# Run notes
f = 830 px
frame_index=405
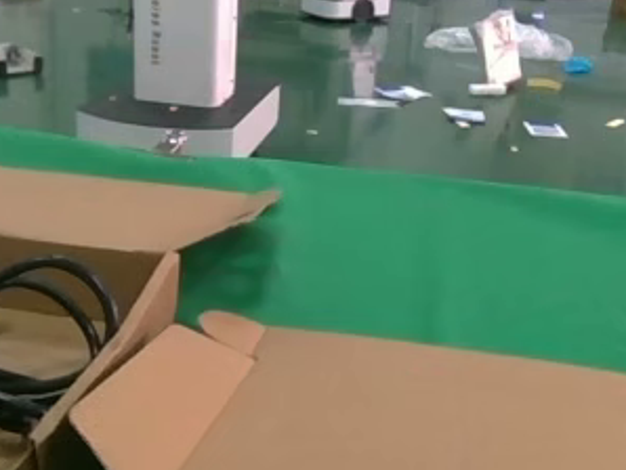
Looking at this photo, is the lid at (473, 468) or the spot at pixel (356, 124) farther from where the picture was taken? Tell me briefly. Looks like the spot at pixel (356, 124).
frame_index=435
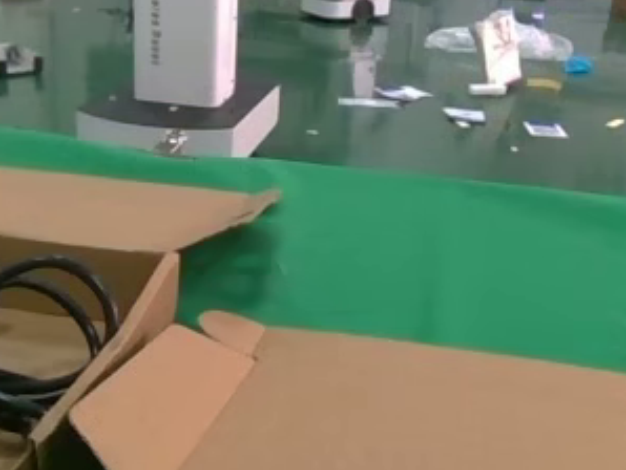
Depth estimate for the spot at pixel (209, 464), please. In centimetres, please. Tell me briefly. The camera is 33.9cm from the spot at pixel (209, 464).
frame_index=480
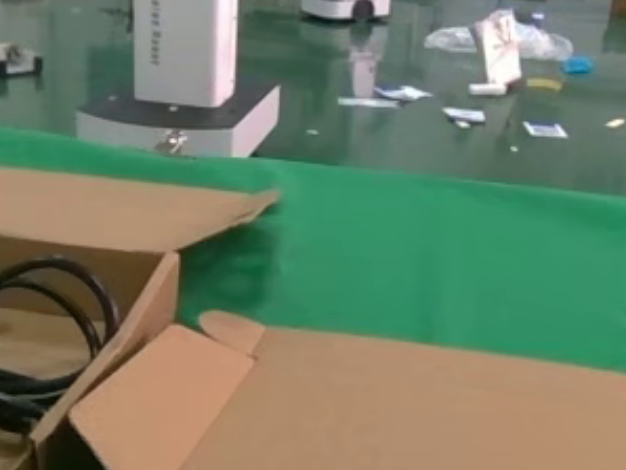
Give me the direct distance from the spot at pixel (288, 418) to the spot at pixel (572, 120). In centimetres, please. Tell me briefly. Best guess: 351.7cm.
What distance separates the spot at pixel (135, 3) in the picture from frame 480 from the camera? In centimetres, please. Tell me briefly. The depth is 247.1cm.
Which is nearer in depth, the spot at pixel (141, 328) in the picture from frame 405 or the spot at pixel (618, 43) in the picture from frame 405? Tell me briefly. It's the spot at pixel (141, 328) in the picture from frame 405.
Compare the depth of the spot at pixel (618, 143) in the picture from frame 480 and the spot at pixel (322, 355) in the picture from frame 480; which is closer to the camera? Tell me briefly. the spot at pixel (322, 355) in the picture from frame 480
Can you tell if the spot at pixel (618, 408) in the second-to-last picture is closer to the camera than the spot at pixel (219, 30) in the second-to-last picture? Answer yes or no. Yes.
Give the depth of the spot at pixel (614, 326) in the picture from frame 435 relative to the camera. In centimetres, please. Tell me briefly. Estimated at 54.0cm.
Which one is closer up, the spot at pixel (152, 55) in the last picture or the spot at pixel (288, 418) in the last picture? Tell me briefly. The spot at pixel (288, 418) in the last picture is in front.
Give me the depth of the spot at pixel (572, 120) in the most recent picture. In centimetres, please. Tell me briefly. 365.4cm or so.
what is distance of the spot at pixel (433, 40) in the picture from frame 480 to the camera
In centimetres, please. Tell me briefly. I'd say 502.5cm.
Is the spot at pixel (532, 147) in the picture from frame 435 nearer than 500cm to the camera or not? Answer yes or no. Yes.
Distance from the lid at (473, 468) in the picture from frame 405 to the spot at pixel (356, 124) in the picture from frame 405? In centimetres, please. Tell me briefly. About 315.9cm, straight-line.
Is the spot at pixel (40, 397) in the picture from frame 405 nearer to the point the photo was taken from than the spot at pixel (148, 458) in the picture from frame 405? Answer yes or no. No.
